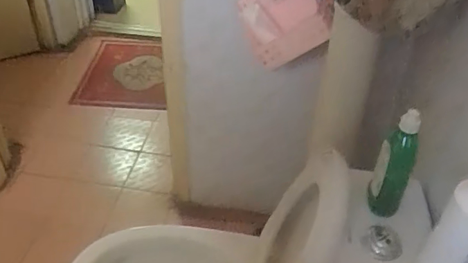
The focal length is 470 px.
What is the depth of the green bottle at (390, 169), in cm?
76.1
